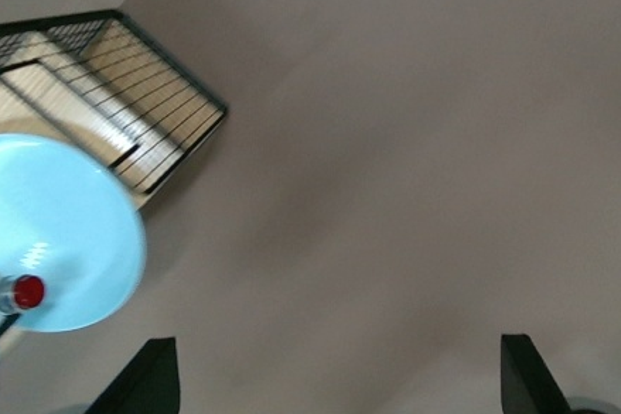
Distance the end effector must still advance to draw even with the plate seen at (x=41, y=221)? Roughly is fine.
Approx. 0.30 m.

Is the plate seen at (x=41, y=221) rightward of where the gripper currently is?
no

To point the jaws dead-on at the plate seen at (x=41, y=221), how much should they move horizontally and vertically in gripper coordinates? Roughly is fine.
Left by 0.27 m / down by 0.04 m.

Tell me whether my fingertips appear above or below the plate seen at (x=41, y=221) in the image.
Below.

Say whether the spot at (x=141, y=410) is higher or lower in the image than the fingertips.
Lower.

